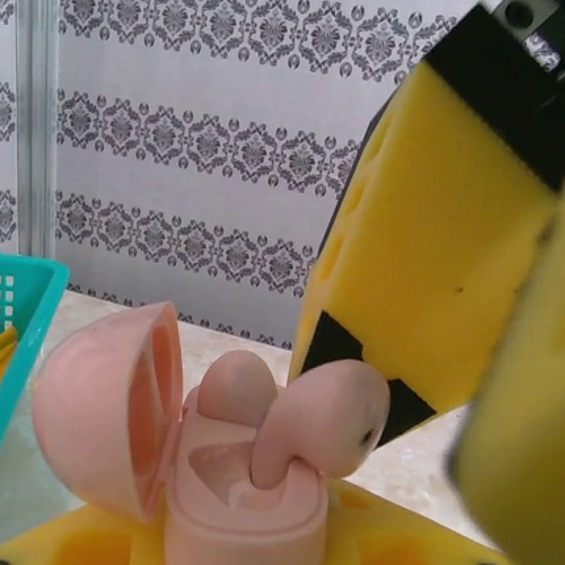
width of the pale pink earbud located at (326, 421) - 0.018 m
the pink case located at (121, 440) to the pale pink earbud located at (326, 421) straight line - 0.026 m
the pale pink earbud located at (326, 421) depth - 0.066 m
